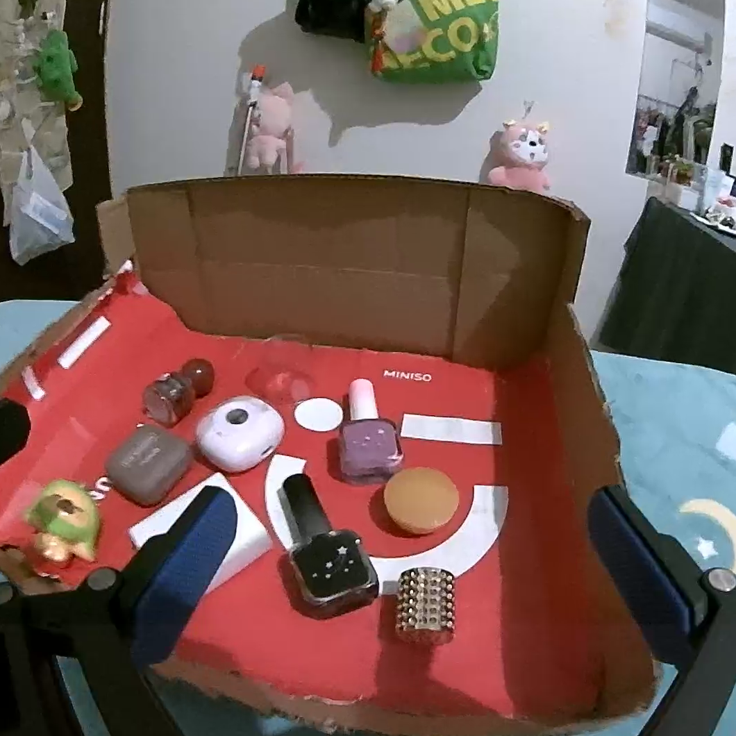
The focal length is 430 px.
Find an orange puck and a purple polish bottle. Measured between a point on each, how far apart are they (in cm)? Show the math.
Orange puck: at (422, 498), depth ≈ 20.7 cm
Purple polish bottle: at (372, 457), depth ≈ 22.8 cm
Difference in the image plane ≈ 3.2 cm
Depth difference = 22.8 − 20.7 = 2.1 cm
Distance = √(difference in the image plane² + depth difference²) = √(3.2² + 2.1²) = 3.8 cm
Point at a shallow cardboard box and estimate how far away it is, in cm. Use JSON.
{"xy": [461, 272], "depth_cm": 29.0}
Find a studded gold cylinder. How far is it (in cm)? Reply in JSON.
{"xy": [426, 591], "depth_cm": 15.8}
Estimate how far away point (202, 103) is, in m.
1.03
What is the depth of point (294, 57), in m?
0.95
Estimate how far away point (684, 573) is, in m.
0.06
